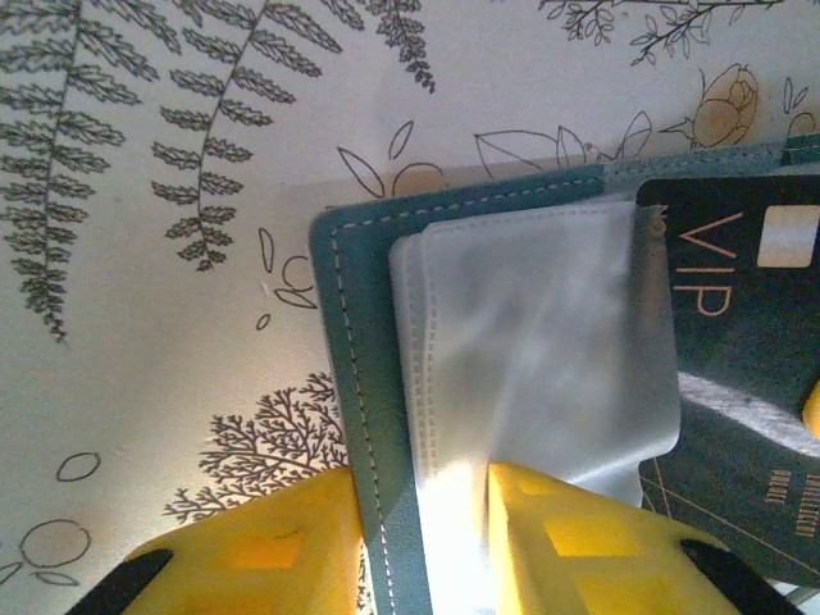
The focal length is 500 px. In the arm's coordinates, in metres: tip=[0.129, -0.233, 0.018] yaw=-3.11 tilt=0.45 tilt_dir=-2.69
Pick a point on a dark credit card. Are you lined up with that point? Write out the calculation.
Dark credit card: at (743, 320)
Where the gripper would land: (424, 490)
Gap right in the picture ~ 0.061 m
Gap up in the picture ~ 0.029 m
Picture right, in the arm's axes = (cos(yaw), sin(yaw)) = (cos(-3.11), sin(-3.11)) = (-1.000, -0.032)
Picture up, in the arm's axes = (-sin(yaw), cos(yaw)) = (0.032, -1.000)
Move = gap right * picture right + gap up * picture up = 0.061 * (-1.000, -0.032) + 0.029 * (0.032, -1.000) = (-0.060, -0.031) m
Goal = tip + move = (0.129, -0.233) + (-0.060, -0.031) = (0.069, -0.264) m
Length of the move = sqrt((-0.060)**2 + (-0.031)**2) = 0.068 m
Lined up (within 0.02 m)? 0.068 >= 0.02, so no
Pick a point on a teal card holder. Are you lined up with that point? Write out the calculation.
Teal card holder: at (360, 365)
Where the gripper would land: (424, 490)
Gap right in the picture ~ -0.010 m
Gap up in the picture ~ 0.026 m
Picture right, in the arm's axes = (cos(yaw), sin(yaw)) = (cos(-3.11), sin(-3.11)) = (-1.000, -0.032)
Picture up, in the arm's axes = (-sin(yaw), cos(yaw)) = (0.032, -1.000)
Move = gap right * picture right + gap up * picture up = -0.010 * (-1.000, -0.032) + 0.026 * (0.032, -1.000) = (0.011, -0.026) m
Goal = tip + move = (0.129, -0.233) + (0.011, -0.026) = (0.140, -0.259) m
Length of the move = sqrt(0.011**2 + (-0.026)**2) = 0.028 m
Lined up (within 0.02 m)? 0.028 >= 0.02, so no
